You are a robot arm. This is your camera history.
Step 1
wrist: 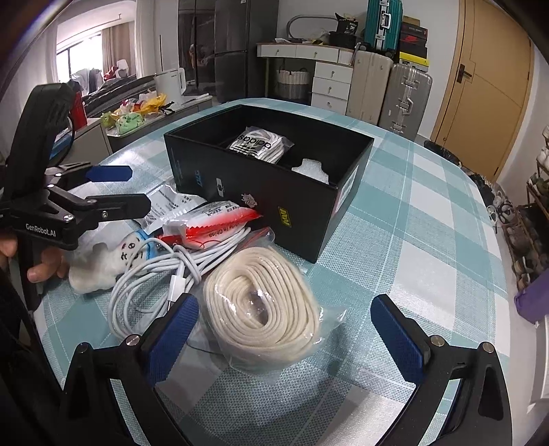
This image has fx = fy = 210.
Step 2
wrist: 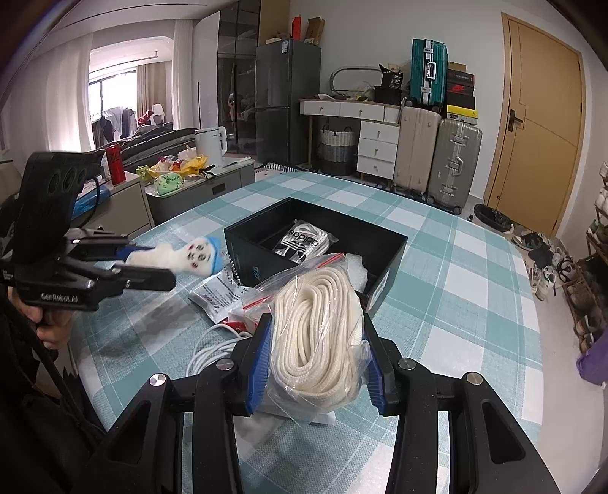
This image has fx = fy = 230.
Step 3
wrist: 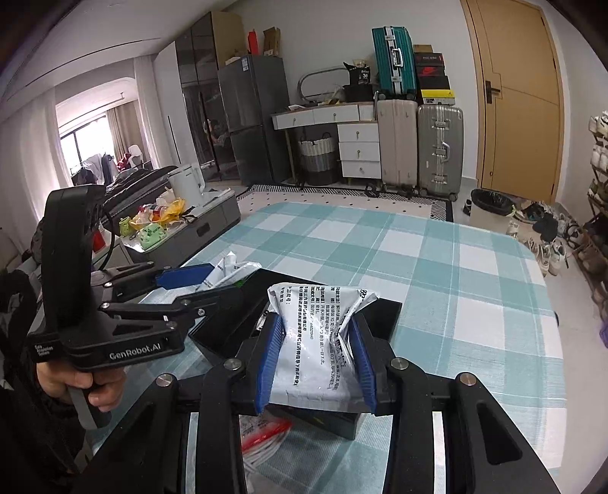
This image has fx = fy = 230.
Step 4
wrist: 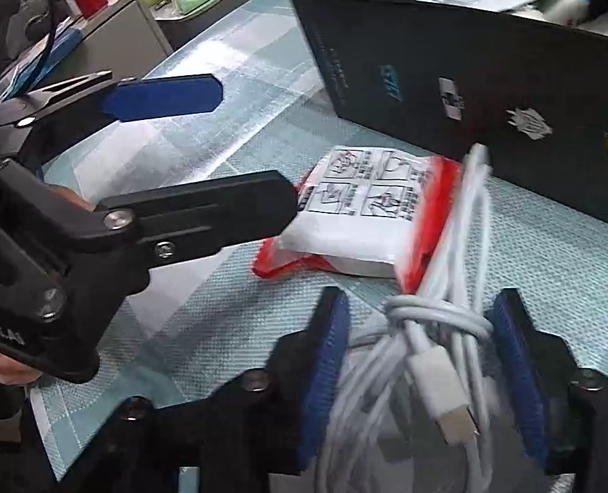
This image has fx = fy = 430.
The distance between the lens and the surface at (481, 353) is 10 centimetres.
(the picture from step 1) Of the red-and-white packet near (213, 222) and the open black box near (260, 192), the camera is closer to the red-and-white packet.
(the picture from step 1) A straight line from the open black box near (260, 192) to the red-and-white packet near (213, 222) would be 4 centimetres long.
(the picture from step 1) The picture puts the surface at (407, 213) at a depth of 22 centimetres.
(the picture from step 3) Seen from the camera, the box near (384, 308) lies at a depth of 21 centimetres.
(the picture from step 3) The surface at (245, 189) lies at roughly 236 centimetres from the camera.
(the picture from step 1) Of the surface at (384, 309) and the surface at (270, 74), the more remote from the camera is the surface at (270, 74).
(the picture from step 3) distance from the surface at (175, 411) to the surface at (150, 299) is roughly 40 centimetres
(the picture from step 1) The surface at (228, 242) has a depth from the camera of 15 centimetres.
